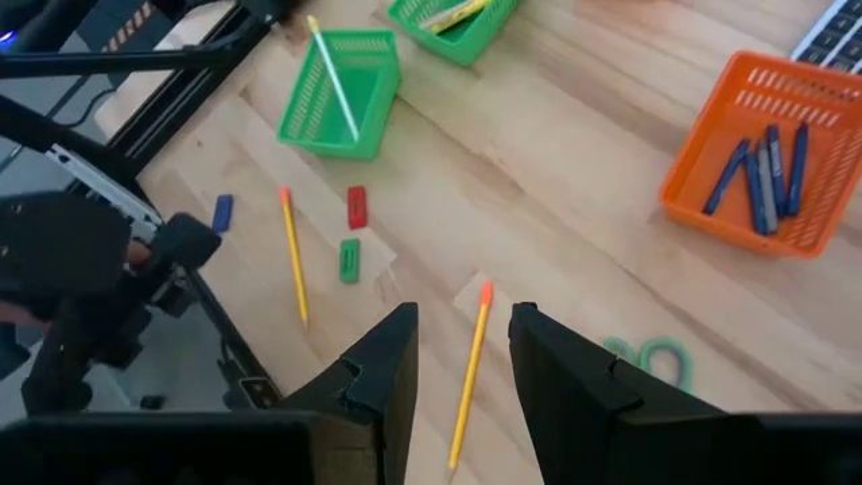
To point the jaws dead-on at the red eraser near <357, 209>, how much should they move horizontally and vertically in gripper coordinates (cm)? In the gripper frame, pointing the fingers straight at the red eraser near <357, 209> calls for a shift of 9.2 cm to the left and 8.1 cm down.
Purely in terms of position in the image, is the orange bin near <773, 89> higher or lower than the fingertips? The orange bin near <773, 89> is higher in the image.
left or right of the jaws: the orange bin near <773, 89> Right for the orange bin near <773, 89>.
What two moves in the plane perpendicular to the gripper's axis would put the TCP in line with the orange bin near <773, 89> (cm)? To center the orange bin near <773, 89> on the tool axis, the gripper moves 28.7 cm to the right and 5.1 cm up.
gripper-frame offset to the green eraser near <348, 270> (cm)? Move the gripper 9.9 cm to the left, 13.8 cm down and 34.5 cm forward.
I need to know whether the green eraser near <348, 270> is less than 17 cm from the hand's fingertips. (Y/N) N
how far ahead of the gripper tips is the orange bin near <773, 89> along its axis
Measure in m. The orange bin near <773, 89> is 0.301 m ahead.
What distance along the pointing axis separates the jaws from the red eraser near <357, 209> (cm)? About 38.8 cm along the axis.
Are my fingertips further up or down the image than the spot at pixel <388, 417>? The fingertips are further up in the image.
